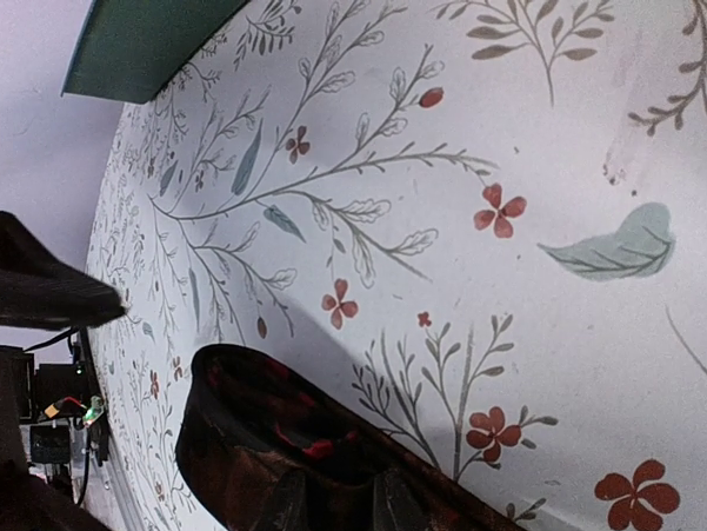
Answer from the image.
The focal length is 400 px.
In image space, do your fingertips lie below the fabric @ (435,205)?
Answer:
yes
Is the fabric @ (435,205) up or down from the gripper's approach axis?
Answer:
up
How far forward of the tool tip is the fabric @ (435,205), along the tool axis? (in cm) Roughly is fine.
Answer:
3
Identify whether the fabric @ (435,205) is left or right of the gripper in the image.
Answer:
right
